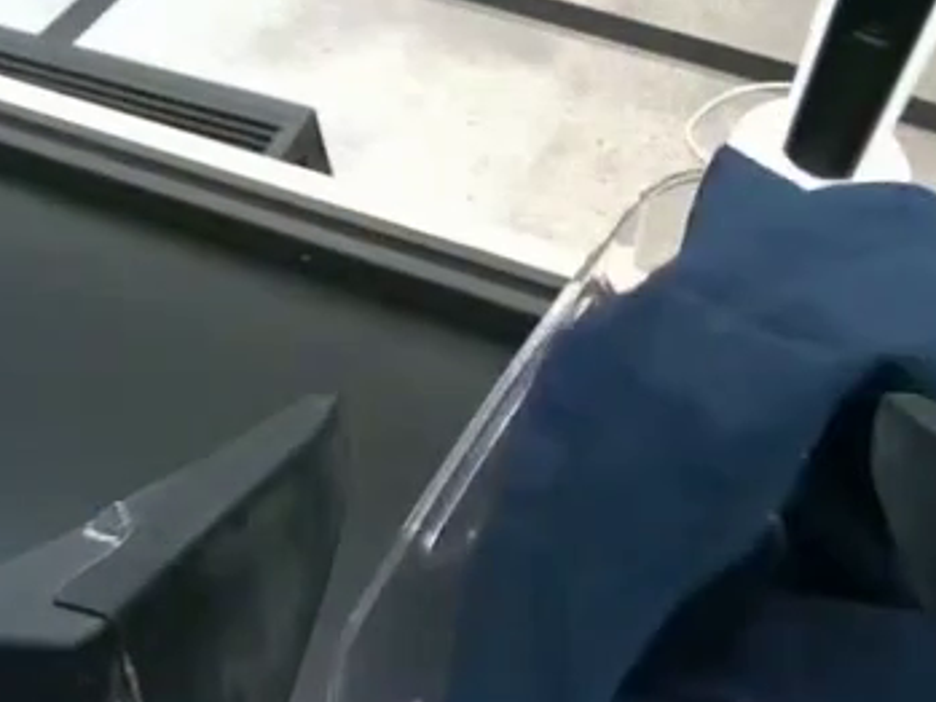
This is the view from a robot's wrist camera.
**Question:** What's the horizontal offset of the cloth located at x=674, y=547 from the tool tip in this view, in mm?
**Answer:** 11 right

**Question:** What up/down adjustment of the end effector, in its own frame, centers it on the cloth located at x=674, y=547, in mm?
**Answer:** 38 down

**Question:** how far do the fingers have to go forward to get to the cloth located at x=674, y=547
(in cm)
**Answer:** 2.8

